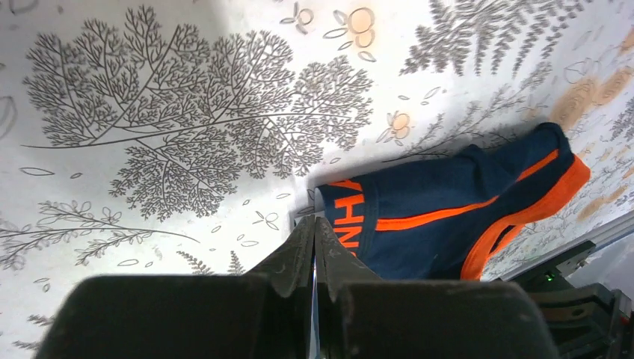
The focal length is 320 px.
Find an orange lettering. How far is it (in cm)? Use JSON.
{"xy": [346, 202], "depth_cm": 17.2}
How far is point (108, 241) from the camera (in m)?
0.144
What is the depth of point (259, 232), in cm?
18.0
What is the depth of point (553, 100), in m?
0.218
